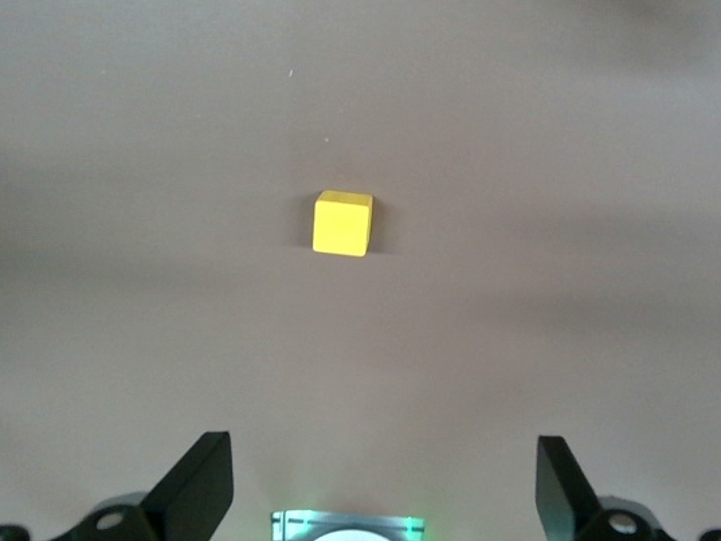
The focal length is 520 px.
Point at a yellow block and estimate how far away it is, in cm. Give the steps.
Pixel: (344, 214)
Endpoints: (315, 220), (369, 226)
Size in pixels = sqrt((369 - 315)**2 + (226 - 220)**2) = 54 px
Actual size ~ 5.1 cm
Depth = focal length * actual size / size in pixels = 520 * 5.1 / 54 = 49.1 cm
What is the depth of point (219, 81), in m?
0.48
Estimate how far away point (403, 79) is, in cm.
48.7
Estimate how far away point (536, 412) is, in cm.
61.5
